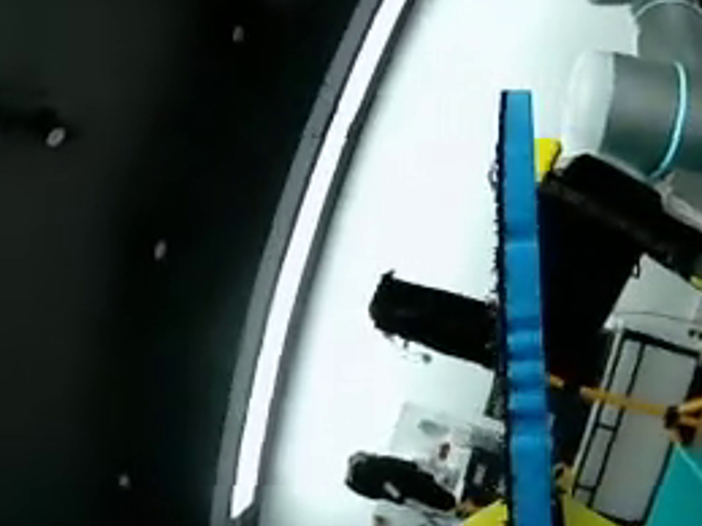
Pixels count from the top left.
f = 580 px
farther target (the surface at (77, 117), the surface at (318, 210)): the surface at (318, 210)
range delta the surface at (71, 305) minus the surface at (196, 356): -0.68 m
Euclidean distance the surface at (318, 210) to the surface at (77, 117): 1.49 m
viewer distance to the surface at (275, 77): 3.32 m
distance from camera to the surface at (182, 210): 3.44 m
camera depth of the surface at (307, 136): 3.21 m
